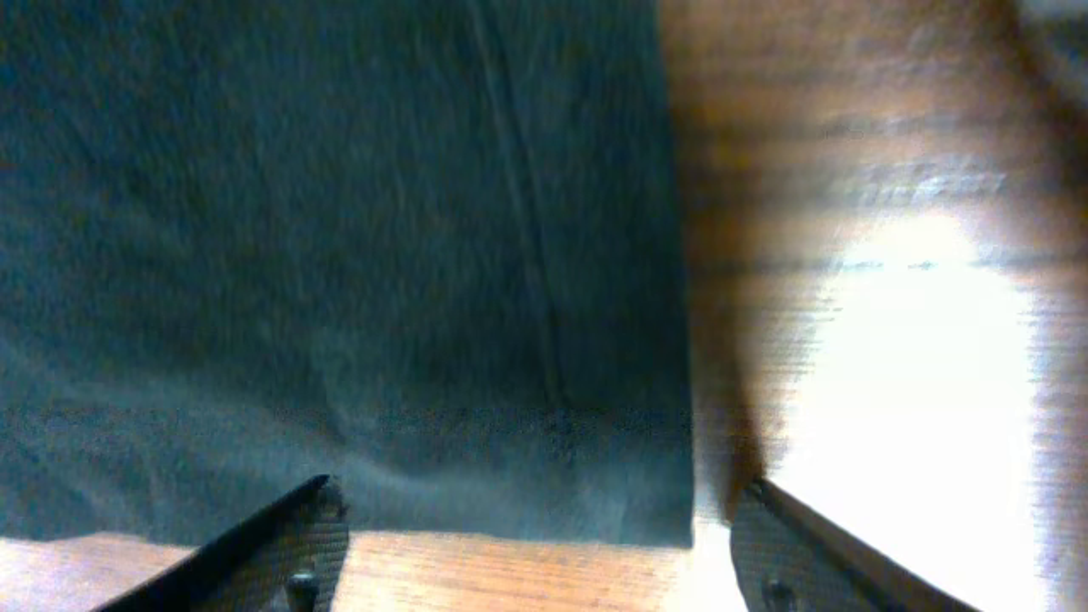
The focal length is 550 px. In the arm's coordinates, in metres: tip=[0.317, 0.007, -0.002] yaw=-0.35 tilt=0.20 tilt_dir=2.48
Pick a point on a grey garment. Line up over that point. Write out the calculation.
Grey garment: at (342, 271)
Going straight down, the gripper lands at: (546, 477)
Offset right in the picture ≈ -0.036 m
Offset up in the picture ≈ 0.038 m
Picture right, in the arm's axes = (cos(yaw), sin(yaw)) = (cos(-0.35), sin(-0.35)) = (0.939, -0.343)
Picture up, in the arm's axes = (-sin(yaw), cos(yaw)) = (0.343, 0.939)
Move = offset right · picture right + offset up · picture up = -0.036 · (0.939, -0.343) + 0.038 · (0.343, 0.939) = (-0.021, 0.048) m
New position = tip + move = (0.317, 0.007) + (-0.021, 0.048) = (0.296, 0.055) m
Length of the move = √((-0.021)² + 0.048²) = 0.052 m
Already lined up (within 0.02 m)? 0.052 ≥ 0.02, so no
